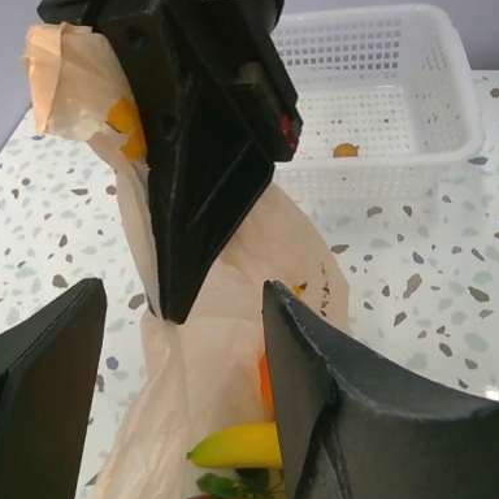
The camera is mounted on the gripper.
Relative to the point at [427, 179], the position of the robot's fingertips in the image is lower.
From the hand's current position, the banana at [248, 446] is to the right.
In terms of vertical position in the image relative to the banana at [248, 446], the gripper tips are further up.
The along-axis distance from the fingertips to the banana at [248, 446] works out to 3.7 centimeters.
